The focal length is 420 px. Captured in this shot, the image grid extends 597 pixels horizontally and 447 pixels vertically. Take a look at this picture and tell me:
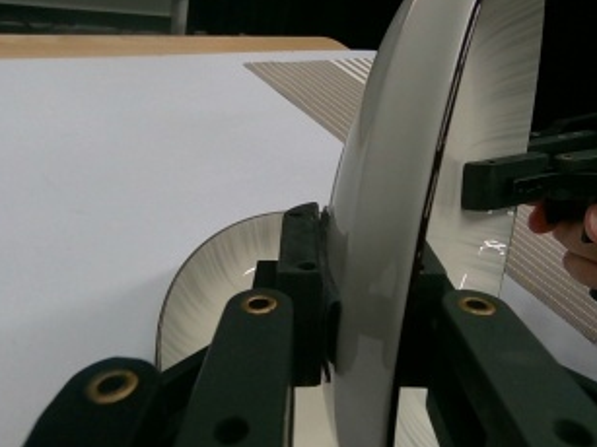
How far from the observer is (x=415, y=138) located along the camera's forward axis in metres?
0.069

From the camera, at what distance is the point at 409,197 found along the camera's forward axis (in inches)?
2.76

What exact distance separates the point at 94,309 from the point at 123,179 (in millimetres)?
112

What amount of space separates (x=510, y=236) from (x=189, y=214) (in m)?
0.200

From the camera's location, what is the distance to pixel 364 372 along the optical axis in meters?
0.075

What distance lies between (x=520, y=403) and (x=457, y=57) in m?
0.051

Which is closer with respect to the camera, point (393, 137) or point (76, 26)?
point (393, 137)

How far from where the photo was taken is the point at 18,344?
0.196 meters

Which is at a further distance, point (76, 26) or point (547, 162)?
point (76, 26)

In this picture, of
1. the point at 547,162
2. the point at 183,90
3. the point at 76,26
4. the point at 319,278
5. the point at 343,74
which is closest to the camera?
the point at 319,278

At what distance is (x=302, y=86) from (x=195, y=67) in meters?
0.126

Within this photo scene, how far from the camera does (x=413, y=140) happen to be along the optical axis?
6.9 cm

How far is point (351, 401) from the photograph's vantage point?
0.078 meters

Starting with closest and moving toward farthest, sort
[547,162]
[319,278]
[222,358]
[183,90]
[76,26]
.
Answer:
[222,358] → [319,278] → [547,162] → [183,90] → [76,26]

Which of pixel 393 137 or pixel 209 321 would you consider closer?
pixel 393 137

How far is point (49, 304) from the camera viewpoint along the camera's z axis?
21.6cm

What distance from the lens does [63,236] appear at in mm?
250

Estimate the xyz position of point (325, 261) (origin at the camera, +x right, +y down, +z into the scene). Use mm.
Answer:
(6, 8, 91)

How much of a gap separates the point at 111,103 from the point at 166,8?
156.3 cm

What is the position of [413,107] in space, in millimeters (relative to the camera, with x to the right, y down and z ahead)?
(19, -19, 69)

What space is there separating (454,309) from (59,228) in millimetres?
249

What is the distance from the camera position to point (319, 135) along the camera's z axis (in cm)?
43.1

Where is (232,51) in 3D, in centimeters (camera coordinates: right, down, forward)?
(-8.8, -23.0, 56.1)
